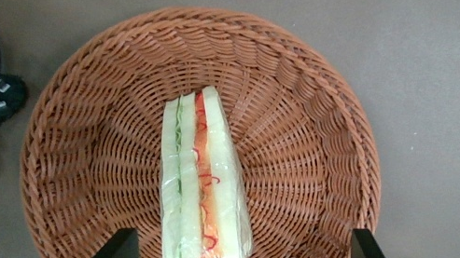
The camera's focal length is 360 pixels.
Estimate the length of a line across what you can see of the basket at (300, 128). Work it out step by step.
Real size ≈ 28.6 cm
Edge pixels: (21, 172), (378, 172)
Apparent size = 378 − 21 = 357 px
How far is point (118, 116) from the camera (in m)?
0.323
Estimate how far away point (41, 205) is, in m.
0.299
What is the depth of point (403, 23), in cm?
32.4
